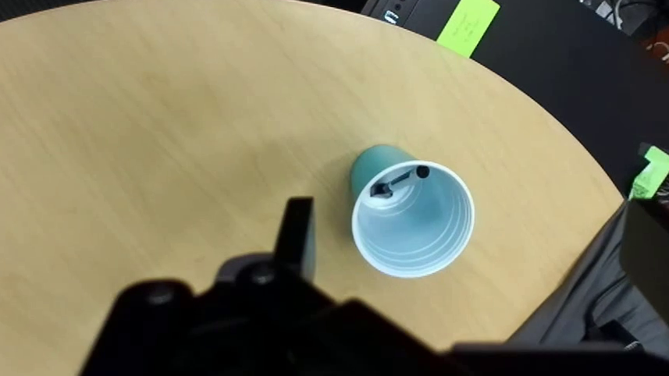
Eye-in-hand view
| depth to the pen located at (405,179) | 47 centimetres |
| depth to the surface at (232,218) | 55 centimetres |
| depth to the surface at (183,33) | 48 centimetres |
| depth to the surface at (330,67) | 51 centimetres |
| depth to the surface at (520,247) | 61 centimetres |
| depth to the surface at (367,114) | 53 centimetres |
